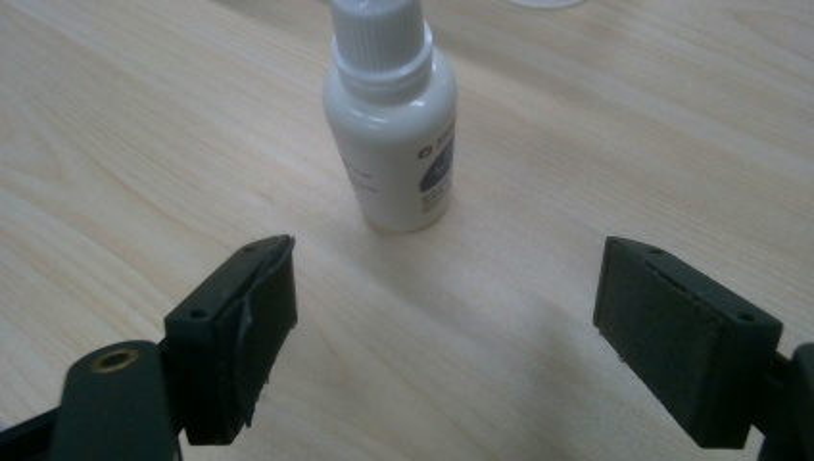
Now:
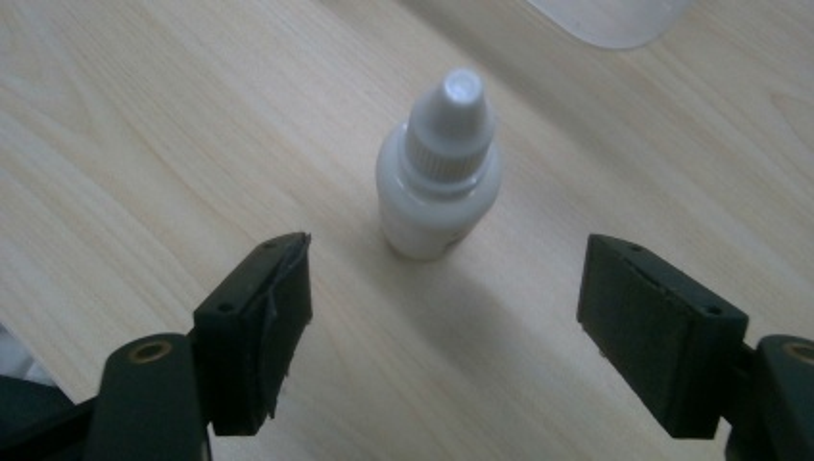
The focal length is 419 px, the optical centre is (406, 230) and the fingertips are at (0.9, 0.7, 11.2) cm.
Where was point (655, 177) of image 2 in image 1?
[638, 107]
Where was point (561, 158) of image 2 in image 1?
[534, 109]
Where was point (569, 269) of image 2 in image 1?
[573, 215]
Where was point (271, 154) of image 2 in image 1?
[240, 163]
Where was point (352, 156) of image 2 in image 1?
[320, 148]
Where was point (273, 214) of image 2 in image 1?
[248, 219]
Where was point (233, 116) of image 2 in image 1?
[198, 135]
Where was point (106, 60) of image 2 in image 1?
[74, 112]
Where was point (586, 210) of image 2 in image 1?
[573, 151]
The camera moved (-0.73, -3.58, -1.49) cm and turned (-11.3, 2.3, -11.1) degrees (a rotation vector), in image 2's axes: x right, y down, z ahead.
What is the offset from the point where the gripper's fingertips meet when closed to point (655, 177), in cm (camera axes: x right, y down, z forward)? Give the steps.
Match in image 1: (638, 107)
Lens distortion: small
Without the rotation = (638, 107) rotated by (11.3, -2.3, 11.1) degrees = (660, 65)
Parallax in y = 65 - 177 = -112 px
Pixels from centre = 65 - 230 = -165 px
Depth = (focal length × move down - pixels from centre × move ahead) / parallax = (419 × (-3.58) - (-165) × (-1.49)) / (-112) = (-1500.02 - 245.85) / (-112) = -1745.87 / (-112) = 15.6 cm
Right of the camera = (x - centre x) × depth / focal length = (655 - 406) × 15.6 / 419 = 9.3 cm
Down from the camera = (y - centre y) × depth / focal length = (177 - 230) × 15.6 / 419 = -2.0 cm
Offset = (right, down, depth) - fingertips = (9.3, -2.0, 15.6) - (0.9, 0.7, 11.2) = (8.4, -2.7, 4.4) cm
Would the fingertips close on that exact spot? no
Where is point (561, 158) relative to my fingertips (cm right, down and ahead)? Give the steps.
Match in image 1: (534, 109)
Lens distortion: small
Without the rotation = (534, 109) rotated by (11.3, -2.3, 11.1) degrees = (555, 44)
Parallax in y = 44 - 158 = -114 px
Pixels from centre = 44 - 230 = -186 px
Depth = (focal length × move down - pixels from centre × move ahead) / parallax = (419 × (-3.58) - (-186) × (-1.49)) / (-114) = (-1500.02 - 277.14) / (-114) = -1777.16 / (-114) = 15.6 cm
Right of the camera = (x - centre x) × depth / focal length = (561 - 406) × 15.6 / 419 = 5.8 cm
Down from the camera = (y - centre y) × depth / focal length = (158 - 230) × 15.6 / 419 = -2.7 cm
Offset = (right, down, depth) - fingertips = (5.8, -2.7, 15.6) - (0.9, 0.7, 11.2) = (4.9, -3.4, 4.4) cm
Would the fingertips close on that exact spot? no
